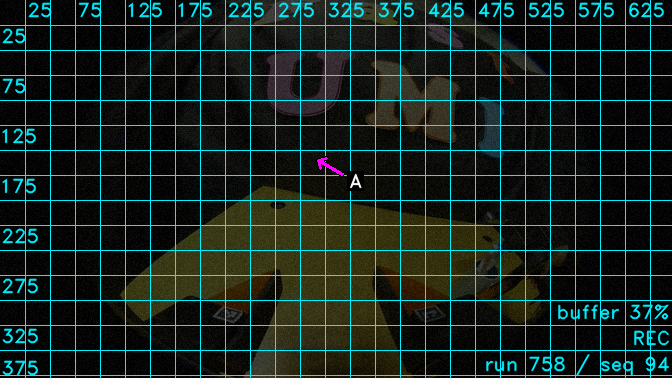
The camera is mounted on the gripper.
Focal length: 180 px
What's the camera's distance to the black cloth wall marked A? Roughly 0.663 m.
